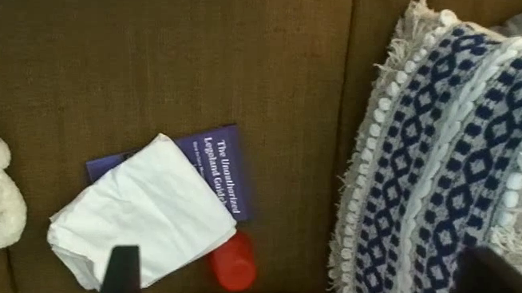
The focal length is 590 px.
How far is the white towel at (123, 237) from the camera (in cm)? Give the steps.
Physical size ≈ 24.8 cm
Edges: (74, 275), (203, 179)
Size in the image = sqrt((203 - 74)^2 + (275 - 179)^2) = 161 px
Distance from the camera = focal length * physical size / size in the image = 590 * 24.8 / 161 = 90.9 cm
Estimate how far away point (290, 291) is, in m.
0.970
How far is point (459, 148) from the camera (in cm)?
64.6
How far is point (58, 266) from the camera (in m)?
0.939
